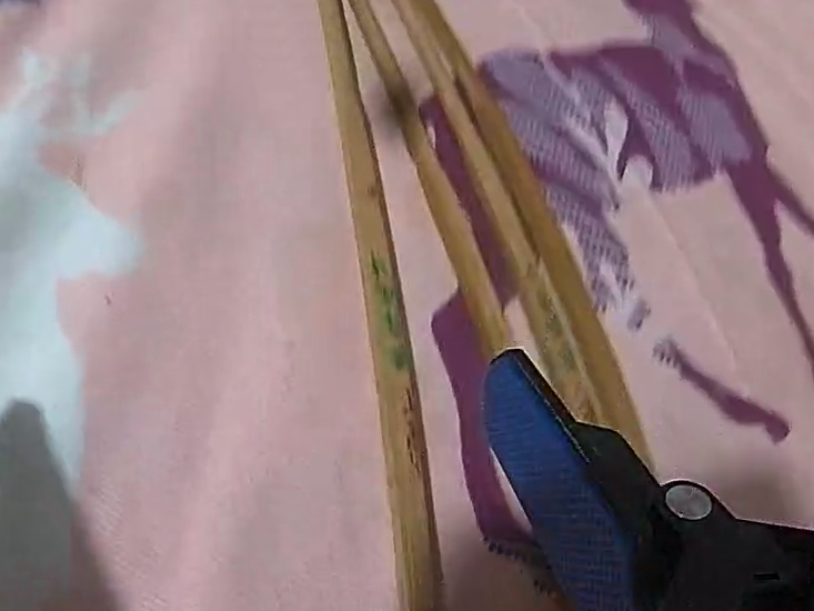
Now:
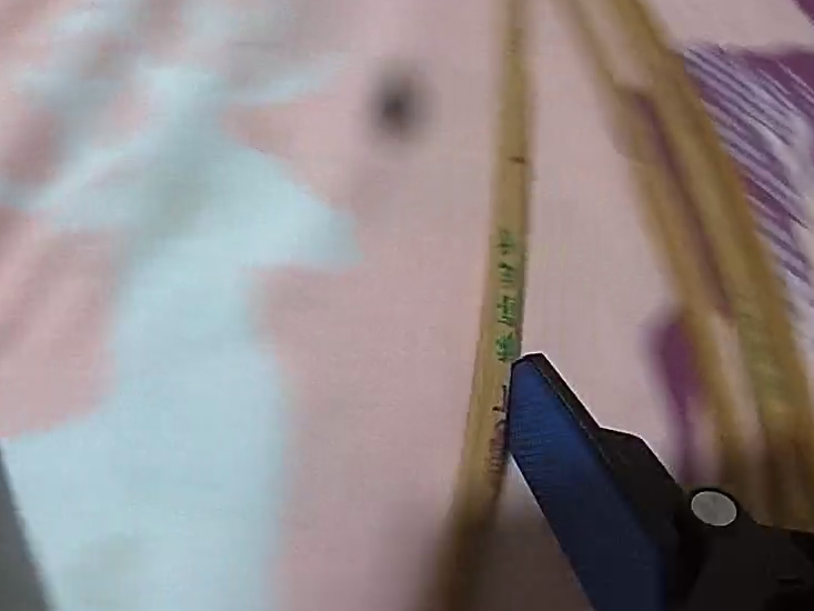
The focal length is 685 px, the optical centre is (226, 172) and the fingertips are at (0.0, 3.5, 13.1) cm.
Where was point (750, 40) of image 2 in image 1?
[566, 41]
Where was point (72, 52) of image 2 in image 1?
out of view
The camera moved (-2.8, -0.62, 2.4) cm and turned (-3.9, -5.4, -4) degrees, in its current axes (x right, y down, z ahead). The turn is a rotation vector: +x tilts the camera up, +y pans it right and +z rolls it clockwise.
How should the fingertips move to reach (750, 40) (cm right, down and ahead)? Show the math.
In image 1: (566, 41)
Lens distortion: too large to triangulate
Estimated depth ≈ 15.9 cm
Right of the camera ≈ 15.8 cm
Down from the camera ≈ -4.0 cm
Offset = (right, down, depth) − fingertips = (15.8, -4.0, 15.9) − (0.0, 3.5, 13.1) = (15.8, -7.5, 2.8) cm
Would the fingertips close on that exact spot? no
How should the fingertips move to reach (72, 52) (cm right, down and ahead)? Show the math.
In image 1: out of view, so can't triangulate
Estimated depth ≈ 14.9 cm
Right of the camera = (x − centre x) × depth / focal length = (72 − 226) × 14.9 / 685 = -3.3 cm
Down from the camera = (y − centre y) × depth / focal length = (52 − 172) × 14.9 / 685 = -2.6 cm
Offset = (right, down, depth) − fingertips = (-3.3, -2.6, 14.9) − (0.0, 3.5, 13.1) = (-3.3, -6.1, 1.8) cm
Would the fingertips close on that exact spot? no
